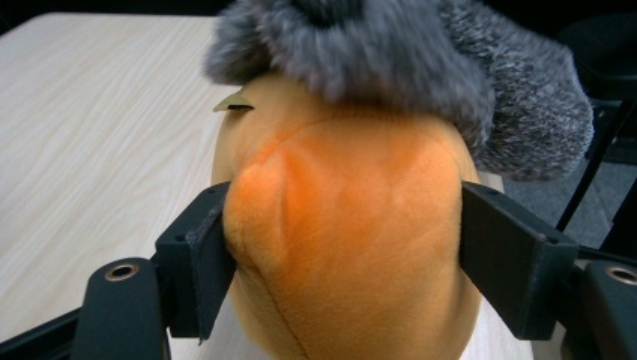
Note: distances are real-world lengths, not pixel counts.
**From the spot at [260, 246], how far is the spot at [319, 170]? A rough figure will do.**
It's about 2cm.

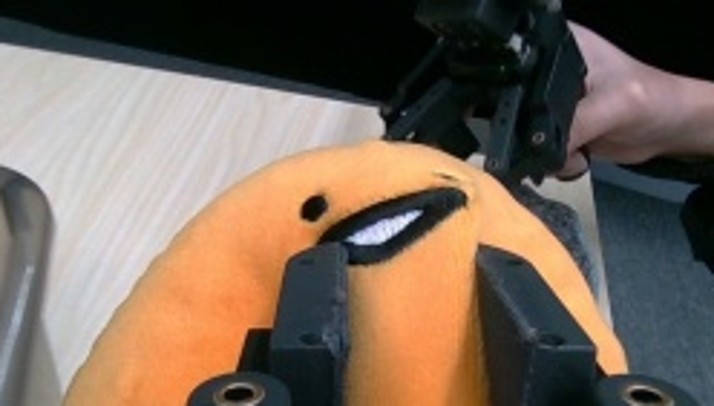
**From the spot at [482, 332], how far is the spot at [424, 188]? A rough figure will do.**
It's about 3cm.

